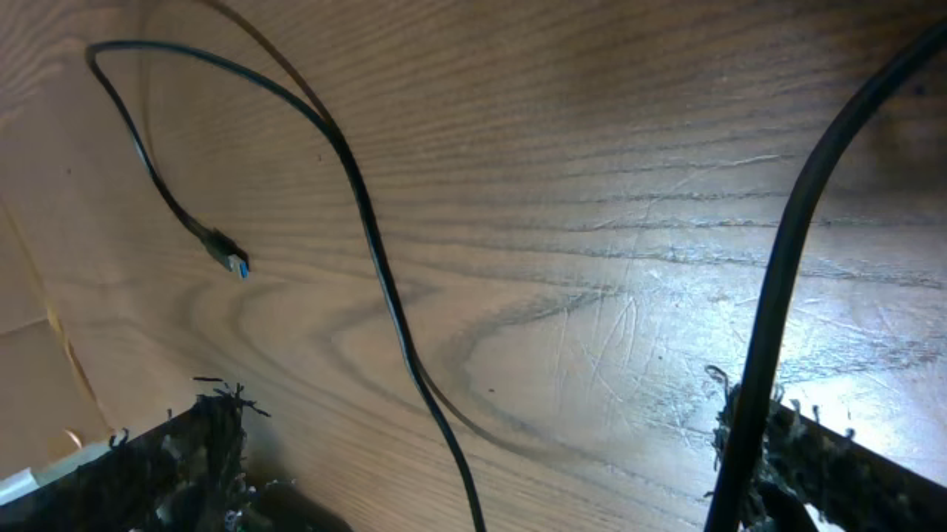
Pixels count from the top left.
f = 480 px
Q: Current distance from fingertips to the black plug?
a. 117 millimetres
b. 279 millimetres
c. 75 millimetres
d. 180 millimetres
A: b. 279 millimetres
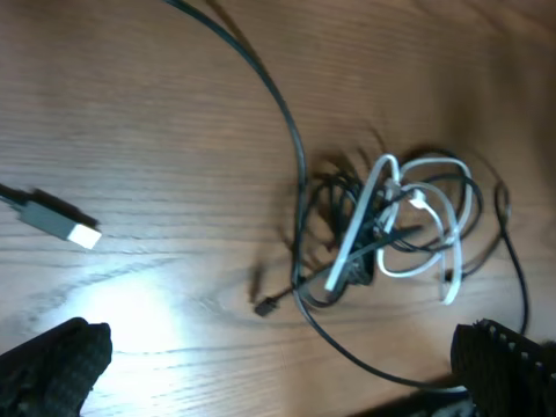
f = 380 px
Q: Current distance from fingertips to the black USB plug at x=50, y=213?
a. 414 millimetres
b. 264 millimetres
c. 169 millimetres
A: c. 169 millimetres
